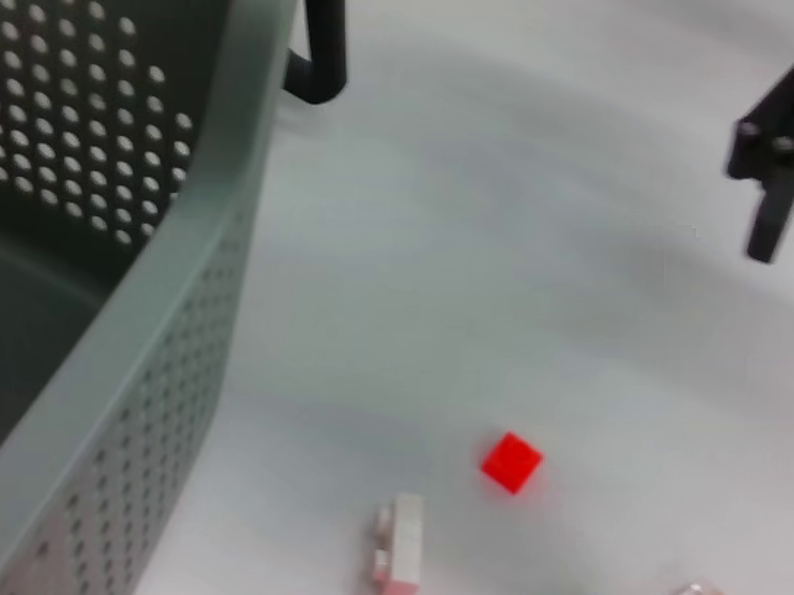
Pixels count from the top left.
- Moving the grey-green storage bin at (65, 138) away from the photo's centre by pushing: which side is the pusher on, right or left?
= right
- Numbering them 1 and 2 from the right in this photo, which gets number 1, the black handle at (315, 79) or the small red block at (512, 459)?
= the small red block
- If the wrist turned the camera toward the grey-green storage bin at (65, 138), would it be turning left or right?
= left
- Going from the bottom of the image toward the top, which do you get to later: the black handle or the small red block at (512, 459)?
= the black handle
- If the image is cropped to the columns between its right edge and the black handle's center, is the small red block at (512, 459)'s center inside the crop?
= yes
